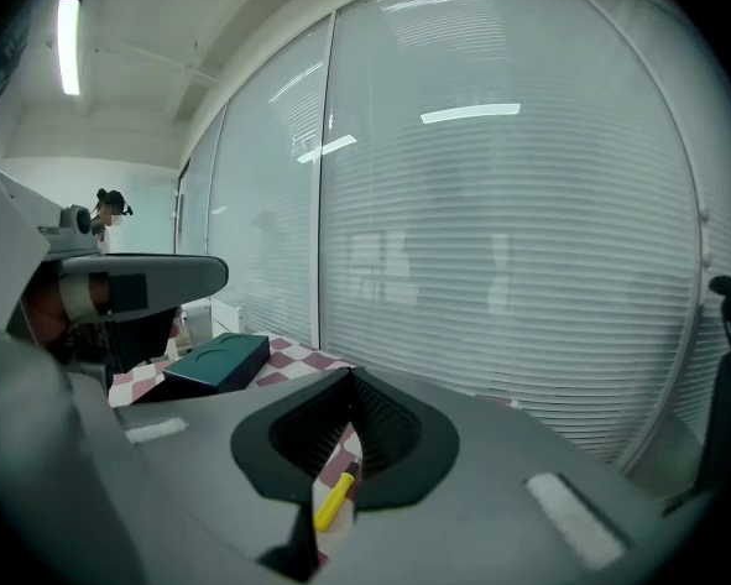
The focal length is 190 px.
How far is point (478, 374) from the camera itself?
36.8cm

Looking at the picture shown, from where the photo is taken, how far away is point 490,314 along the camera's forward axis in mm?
344

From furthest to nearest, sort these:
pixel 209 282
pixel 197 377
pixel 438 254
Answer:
1. pixel 438 254
2. pixel 197 377
3. pixel 209 282

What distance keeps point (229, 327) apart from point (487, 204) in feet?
3.10

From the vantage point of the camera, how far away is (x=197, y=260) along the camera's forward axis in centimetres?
8.2

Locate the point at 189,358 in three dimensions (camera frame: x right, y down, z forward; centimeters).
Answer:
(-36.8, 14.6, 29.6)

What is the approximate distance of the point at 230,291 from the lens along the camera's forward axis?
2.865 ft

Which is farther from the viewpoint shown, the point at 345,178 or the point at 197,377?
the point at 345,178

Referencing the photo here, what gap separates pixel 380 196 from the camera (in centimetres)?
41.7

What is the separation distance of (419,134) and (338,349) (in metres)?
0.61

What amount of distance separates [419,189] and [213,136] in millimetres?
1762

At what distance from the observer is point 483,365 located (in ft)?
1.19

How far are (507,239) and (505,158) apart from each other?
0.17m

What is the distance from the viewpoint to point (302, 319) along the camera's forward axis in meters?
0.60

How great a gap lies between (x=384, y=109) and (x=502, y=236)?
435 mm

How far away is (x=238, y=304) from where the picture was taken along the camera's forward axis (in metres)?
0.84

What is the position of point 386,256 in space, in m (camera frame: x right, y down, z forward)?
(0.050, -0.085, 0.435)

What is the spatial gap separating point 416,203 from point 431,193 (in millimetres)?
39

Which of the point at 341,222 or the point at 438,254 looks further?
the point at 341,222

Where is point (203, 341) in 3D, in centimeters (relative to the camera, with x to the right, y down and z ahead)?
(-142.7, 46.5, 131.9)

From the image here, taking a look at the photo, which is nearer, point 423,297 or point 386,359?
point 423,297

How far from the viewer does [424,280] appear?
400mm

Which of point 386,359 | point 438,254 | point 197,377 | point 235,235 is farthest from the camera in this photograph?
point 235,235
